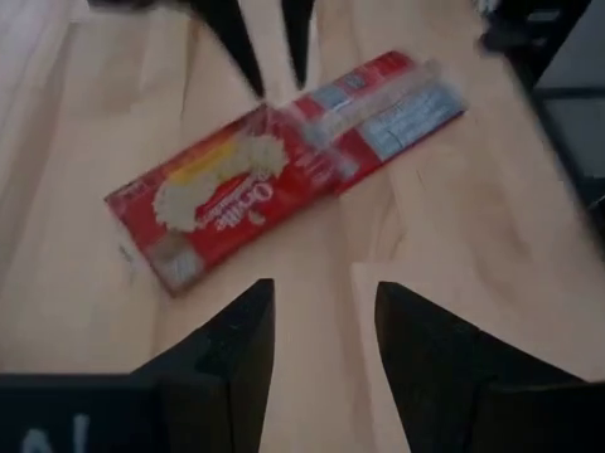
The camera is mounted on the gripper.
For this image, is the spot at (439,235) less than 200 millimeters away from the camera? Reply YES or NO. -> NO.
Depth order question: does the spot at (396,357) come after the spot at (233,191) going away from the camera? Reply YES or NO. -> NO.
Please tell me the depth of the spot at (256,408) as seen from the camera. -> Around 80 millimeters.
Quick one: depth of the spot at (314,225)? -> Around 330 millimeters.
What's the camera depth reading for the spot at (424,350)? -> Around 76 millimeters.
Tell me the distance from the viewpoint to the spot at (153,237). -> Around 309 millimeters.
